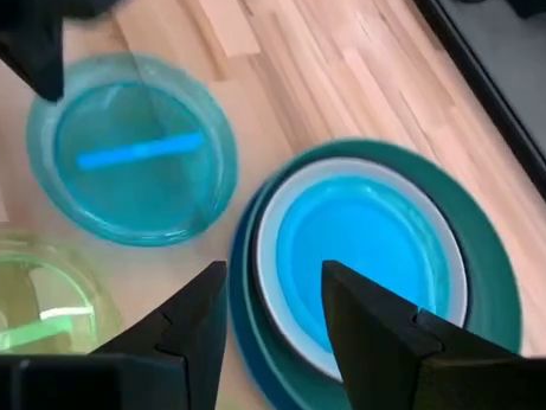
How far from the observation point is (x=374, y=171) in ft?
1.17

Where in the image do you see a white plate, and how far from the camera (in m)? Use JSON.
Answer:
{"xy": [276, 231], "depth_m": 0.304}

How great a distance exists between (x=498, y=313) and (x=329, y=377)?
0.546 ft

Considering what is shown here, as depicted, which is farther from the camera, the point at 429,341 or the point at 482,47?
the point at 482,47

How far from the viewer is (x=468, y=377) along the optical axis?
5.1cm

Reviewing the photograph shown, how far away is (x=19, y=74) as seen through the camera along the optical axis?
0.24 metres

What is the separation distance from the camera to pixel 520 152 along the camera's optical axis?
47.8 cm

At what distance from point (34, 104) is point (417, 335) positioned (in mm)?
351

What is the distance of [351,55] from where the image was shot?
1.497 ft

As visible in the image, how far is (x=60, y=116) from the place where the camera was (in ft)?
1.03

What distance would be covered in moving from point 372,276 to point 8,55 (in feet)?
1.03

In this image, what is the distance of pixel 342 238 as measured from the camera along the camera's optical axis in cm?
33.6

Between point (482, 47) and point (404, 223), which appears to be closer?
point (404, 223)

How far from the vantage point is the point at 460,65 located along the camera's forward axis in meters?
0.51

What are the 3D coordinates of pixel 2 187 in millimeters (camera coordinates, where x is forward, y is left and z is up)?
(279, 210, 13)

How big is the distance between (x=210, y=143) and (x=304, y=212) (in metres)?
0.11

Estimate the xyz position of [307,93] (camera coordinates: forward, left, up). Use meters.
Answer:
(0.413, -0.036, 0.120)

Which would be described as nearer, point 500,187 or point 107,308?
point 107,308
